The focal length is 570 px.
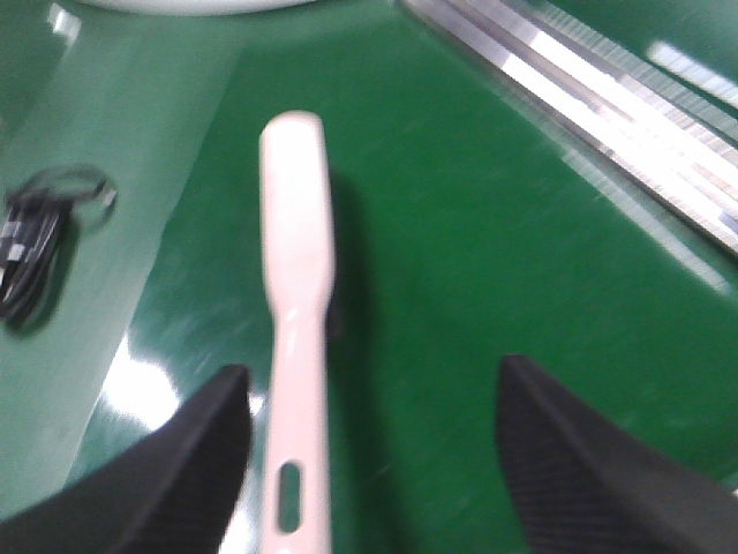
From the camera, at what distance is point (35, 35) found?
1.704ft

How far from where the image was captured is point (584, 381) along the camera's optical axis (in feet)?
1.040

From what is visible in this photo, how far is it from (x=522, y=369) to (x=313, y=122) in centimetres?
27.8

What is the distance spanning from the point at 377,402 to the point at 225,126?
0.250m

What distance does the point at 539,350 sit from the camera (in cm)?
32.9

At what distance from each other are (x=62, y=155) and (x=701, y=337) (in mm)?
453

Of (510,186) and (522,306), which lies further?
(510,186)

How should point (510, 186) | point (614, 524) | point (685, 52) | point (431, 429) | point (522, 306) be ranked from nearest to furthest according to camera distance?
point (614, 524) < point (431, 429) < point (522, 306) < point (510, 186) < point (685, 52)

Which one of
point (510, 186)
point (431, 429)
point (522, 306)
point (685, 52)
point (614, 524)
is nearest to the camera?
point (614, 524)

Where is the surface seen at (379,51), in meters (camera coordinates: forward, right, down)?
(0.485, 0.008, -0.176)

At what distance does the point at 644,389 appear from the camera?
31.3cm

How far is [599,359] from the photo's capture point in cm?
32.4

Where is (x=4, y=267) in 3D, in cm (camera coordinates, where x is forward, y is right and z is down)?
(35.2, -22.5, 0.6)

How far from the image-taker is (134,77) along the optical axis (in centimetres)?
47.9

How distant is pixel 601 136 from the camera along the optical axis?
418 millimetres

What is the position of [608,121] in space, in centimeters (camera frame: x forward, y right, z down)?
(42.6, 17.6, -10.1)

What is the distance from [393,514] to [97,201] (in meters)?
0.293

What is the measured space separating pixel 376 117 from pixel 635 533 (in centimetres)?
40.3

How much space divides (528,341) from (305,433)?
0.157 metres

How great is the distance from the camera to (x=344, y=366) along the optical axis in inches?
12.92

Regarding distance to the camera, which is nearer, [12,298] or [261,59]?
[12,298]

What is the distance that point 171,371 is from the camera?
0.332m

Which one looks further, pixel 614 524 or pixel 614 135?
pixel 614 135
